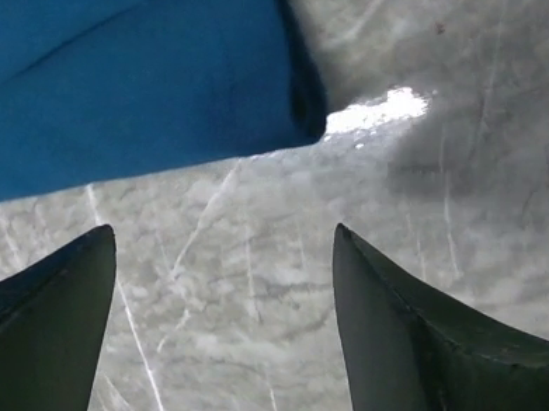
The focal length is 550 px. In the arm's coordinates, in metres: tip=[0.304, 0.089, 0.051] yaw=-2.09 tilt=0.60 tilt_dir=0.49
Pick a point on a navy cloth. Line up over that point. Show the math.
Navy cloth: at (23, 17)
Going straight down, the gripper lands at: (284, 176)
Offset right in the image ≈ -0.086 m
Offset up in the image ≈ 0.043 m
Image right, in the arm's axes = (cos(yaw), sin(yaw)) = (cos(-2.09), sin(-2.09)) = (-0.496, -0.868)
Image up, in the arm's axes = (-sin(yaw), cos(yaw)) = (0.868, -0.496)
Move = offset right × image right + offset up × image up = -0.086 × (-0.496, -0.868) + 0.043 × (0.868, -0.496) = (0.080, 0.053) m
Goal = tip + move = (0.304, 0.089) + (0.080, 0.053) = (0.384, 0.142) m
Length of the move = √(0.080² + 0.053²) = 0.096 m
Lined up already (within 0.02 m)? 0.096 ≥ 0.02, so no
